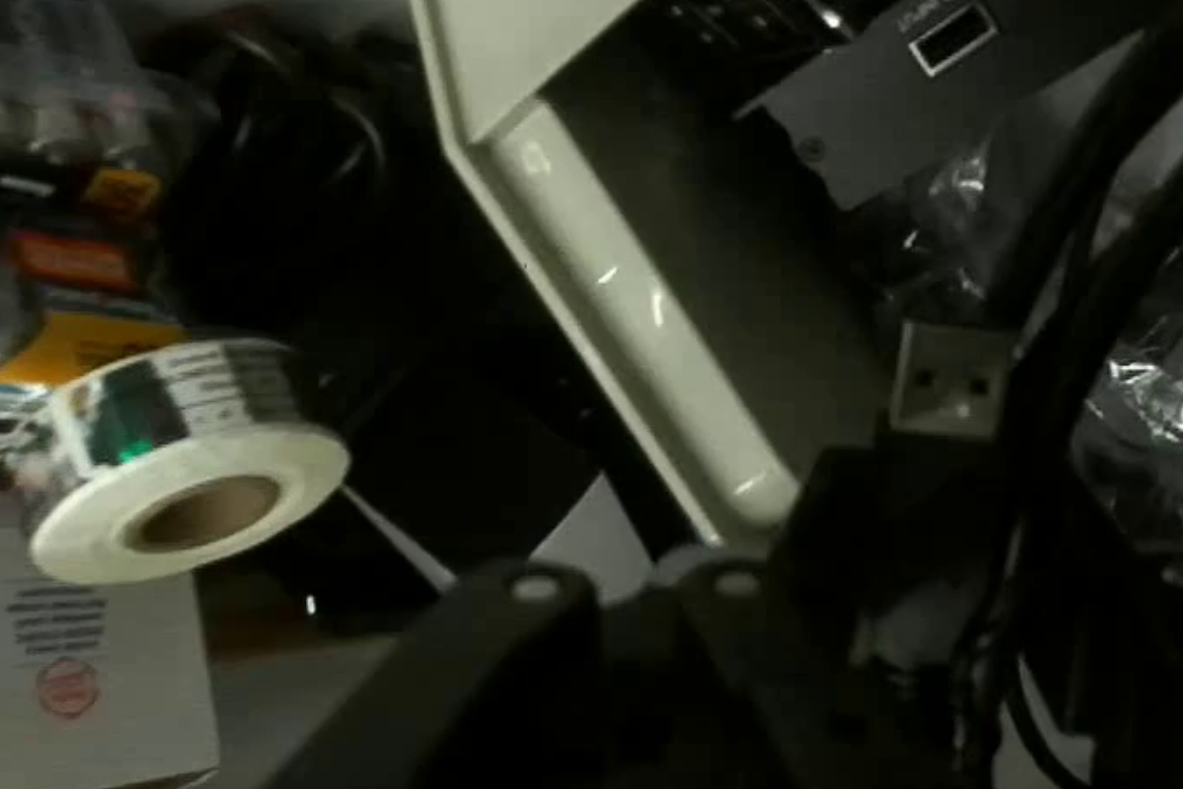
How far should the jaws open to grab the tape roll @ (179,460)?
56 millimeters
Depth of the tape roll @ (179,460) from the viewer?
245 millimeters
